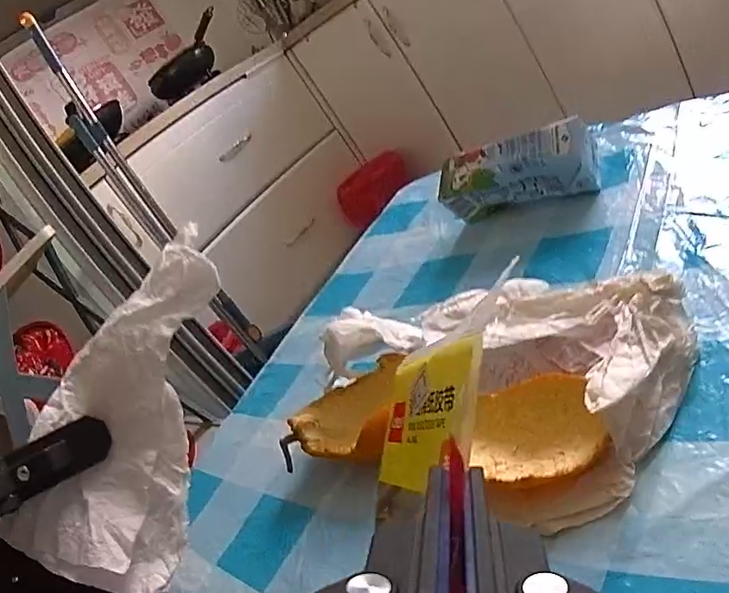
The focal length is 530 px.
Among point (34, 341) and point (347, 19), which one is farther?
point (347, 19)

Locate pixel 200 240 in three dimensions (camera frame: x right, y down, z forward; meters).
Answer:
(-0.453, -0.158, 1.416)

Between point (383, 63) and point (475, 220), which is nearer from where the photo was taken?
point (475, 220)

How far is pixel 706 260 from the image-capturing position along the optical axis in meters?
0.238

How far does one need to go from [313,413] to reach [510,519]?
148 mm

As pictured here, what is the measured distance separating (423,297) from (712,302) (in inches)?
8.49

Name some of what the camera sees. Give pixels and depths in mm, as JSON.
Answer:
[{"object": "towel", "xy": [129, 433], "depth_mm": 189}]

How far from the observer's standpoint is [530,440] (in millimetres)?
196

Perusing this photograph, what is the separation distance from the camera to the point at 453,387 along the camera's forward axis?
0.458ft

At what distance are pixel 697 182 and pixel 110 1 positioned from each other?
2271 mm

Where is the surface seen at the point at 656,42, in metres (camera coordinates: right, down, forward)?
(0.679, -0.654, 1.063)

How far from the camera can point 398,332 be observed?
304 millimetres

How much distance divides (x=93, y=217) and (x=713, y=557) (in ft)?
2.765

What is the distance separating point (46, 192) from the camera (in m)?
0.698

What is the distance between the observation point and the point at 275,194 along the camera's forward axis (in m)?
1.589

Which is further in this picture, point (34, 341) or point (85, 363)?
point (34, 341)

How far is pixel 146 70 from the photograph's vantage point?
1.877 meters

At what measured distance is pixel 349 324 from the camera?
30.4 centimetres
